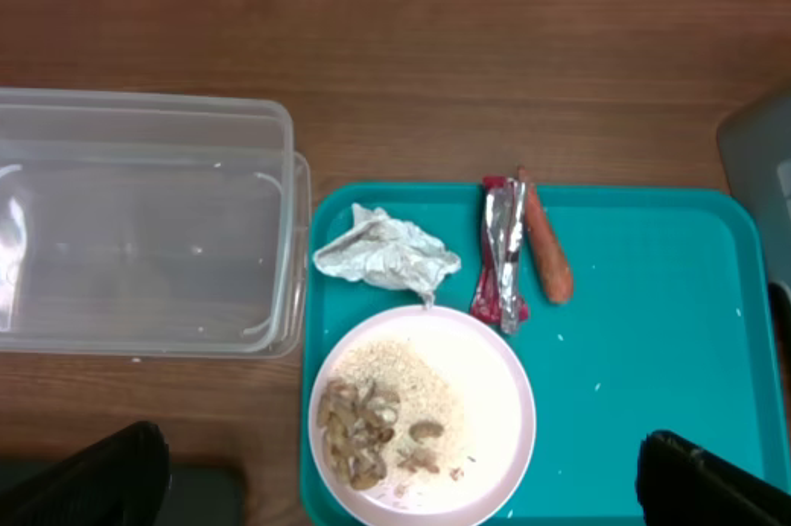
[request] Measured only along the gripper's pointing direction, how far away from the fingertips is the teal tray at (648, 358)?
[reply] approximately 29.3 cm
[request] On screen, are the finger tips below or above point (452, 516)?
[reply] above
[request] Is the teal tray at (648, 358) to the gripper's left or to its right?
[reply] right
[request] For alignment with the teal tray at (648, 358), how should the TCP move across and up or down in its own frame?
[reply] right 21.9 cm; down 18.9 cm
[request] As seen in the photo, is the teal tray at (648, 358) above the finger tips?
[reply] yes
